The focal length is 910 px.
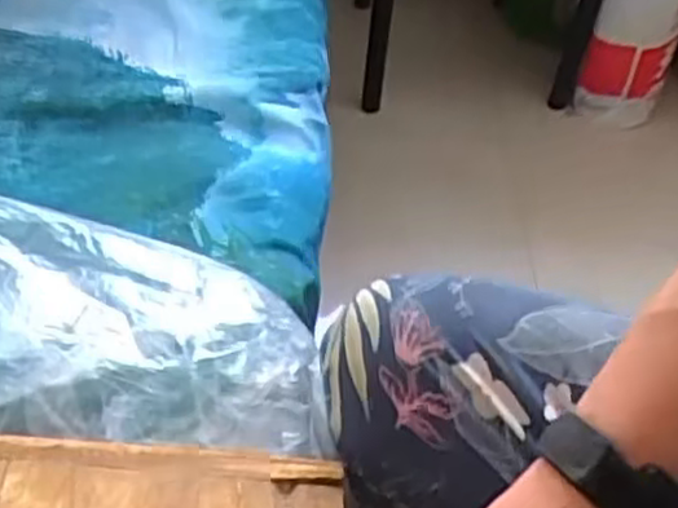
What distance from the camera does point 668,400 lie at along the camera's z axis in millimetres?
361

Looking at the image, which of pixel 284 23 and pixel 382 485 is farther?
pixel 284 23

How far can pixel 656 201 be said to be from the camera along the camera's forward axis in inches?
58.14

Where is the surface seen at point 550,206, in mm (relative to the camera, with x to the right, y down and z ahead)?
(339, -78, 1475)

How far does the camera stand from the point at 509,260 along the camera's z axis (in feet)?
4.756

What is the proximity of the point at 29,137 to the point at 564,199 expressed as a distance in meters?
0.948

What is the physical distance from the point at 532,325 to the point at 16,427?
1.062 feet

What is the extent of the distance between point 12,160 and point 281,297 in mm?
273

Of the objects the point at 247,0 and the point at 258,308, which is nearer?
the point at 258,308

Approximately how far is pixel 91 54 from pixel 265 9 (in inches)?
7.66

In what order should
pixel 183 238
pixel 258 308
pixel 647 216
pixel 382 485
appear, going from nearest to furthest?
pixel 382 485
pixel 258 308
pixel 183 238
pixel 647 216

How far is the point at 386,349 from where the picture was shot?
53.4cm

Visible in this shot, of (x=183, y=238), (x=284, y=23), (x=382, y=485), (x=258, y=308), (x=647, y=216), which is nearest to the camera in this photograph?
(x=382, y=485)

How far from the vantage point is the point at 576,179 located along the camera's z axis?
148.5cm

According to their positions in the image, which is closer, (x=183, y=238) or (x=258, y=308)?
(x=258, y=308)

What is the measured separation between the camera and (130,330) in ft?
1.986

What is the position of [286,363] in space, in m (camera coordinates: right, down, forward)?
(-0.035, 0.073, 0.612)

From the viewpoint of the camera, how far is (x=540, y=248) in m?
1.462

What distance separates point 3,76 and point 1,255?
25.7 cm

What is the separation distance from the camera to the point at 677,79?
149.7 centimetres

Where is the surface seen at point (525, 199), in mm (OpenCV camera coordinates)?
(312, -92, 1531)

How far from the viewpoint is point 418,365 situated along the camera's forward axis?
0.522m

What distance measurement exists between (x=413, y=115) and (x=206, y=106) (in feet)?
2.362
